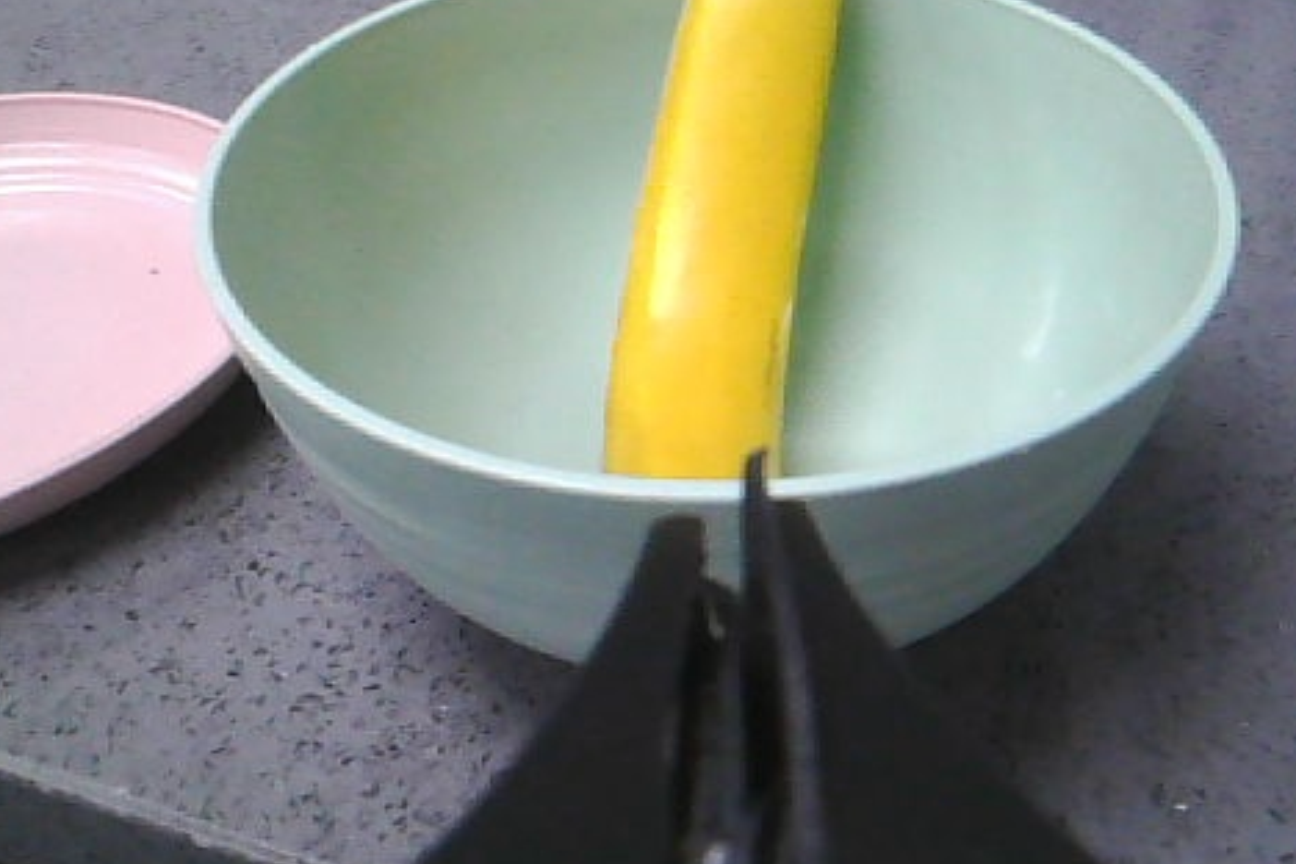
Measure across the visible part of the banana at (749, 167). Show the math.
Real size ~ 3.8 cm
Edges: (651, 154), (813, 176)
Apparent size = sqrt((813 - 651)**2 + (176 - 154)**2) = 163 px
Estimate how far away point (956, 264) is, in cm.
34.4
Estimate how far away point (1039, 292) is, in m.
0.321
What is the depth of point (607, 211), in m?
0.366
